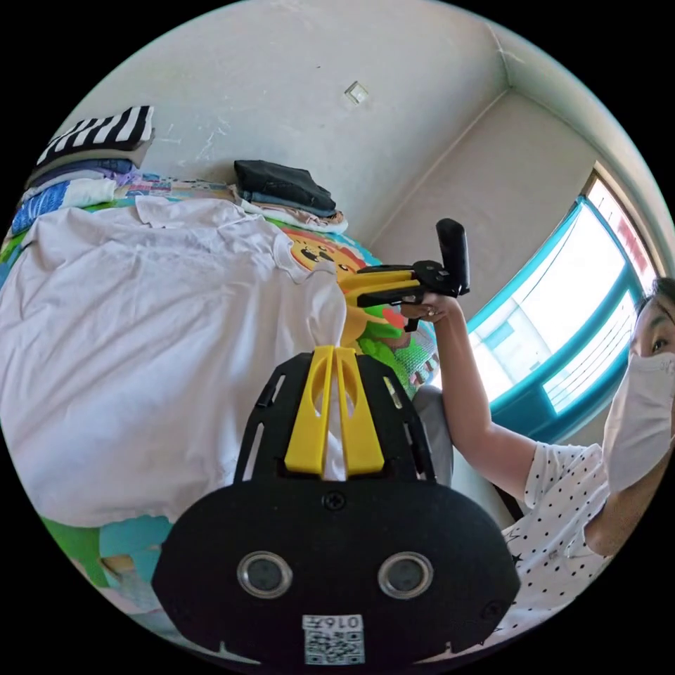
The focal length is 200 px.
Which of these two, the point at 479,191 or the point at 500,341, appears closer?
the point at 479,191

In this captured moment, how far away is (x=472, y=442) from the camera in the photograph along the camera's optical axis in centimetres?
27.7

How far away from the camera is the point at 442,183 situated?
4.233ft

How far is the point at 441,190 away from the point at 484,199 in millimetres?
397

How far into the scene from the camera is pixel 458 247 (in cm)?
21.0

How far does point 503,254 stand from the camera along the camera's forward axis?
1.18 metres

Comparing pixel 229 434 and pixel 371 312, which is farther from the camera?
pixel 371 312

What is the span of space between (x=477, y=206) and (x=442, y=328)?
1.71m

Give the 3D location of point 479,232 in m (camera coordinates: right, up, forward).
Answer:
(1.144, 0.912, 1.243)

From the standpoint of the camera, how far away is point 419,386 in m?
0.38

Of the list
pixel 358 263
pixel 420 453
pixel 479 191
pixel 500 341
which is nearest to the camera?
pixel 420 453

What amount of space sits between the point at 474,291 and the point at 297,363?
5.881 ft

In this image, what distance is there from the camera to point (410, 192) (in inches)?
57.29

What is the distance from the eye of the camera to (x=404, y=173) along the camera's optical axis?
121.4 cm

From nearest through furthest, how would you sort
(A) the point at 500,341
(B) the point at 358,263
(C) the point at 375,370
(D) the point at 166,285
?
(C) the point at 375,370 → (D) the point at 166,285 → (B) the point at 358,263 → (A) the point at 500,341

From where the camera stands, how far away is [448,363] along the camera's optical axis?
316 mm

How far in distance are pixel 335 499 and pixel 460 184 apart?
2109 millimetres

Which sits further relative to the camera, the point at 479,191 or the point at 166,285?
the point at 479,191

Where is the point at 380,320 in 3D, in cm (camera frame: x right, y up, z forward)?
(9.1, 5.4, 46.3)

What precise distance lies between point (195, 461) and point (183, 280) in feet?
0.74

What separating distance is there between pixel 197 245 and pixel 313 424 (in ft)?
1.19

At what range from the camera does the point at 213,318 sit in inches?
7.55

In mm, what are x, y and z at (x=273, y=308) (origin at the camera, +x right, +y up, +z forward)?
(-95, 48, 266)
